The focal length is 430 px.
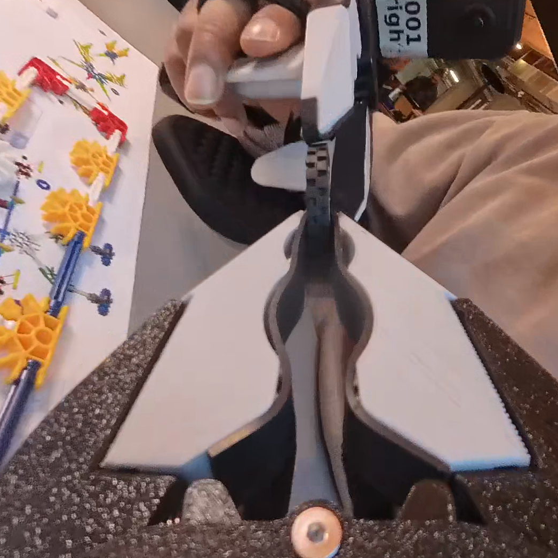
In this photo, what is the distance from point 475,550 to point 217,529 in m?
0.031

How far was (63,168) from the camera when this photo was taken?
0.805 feet

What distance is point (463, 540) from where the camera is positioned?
0.050m

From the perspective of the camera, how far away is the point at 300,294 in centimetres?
11.0

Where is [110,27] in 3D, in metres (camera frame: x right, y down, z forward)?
(-0.149, -0.231, 0.406)

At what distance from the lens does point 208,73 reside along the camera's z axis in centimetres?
17.0

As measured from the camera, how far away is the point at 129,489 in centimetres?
6.5

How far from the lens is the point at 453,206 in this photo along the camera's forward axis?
1.107 feet

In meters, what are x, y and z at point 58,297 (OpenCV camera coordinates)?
(-0.086, 0.007, 0.187)

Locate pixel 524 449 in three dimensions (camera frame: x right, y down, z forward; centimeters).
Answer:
(3.8, 2.6, 6.3)

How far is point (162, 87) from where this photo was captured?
29.9 cm

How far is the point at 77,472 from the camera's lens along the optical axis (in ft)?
0.223

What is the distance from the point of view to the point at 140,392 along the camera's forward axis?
3.10 inches
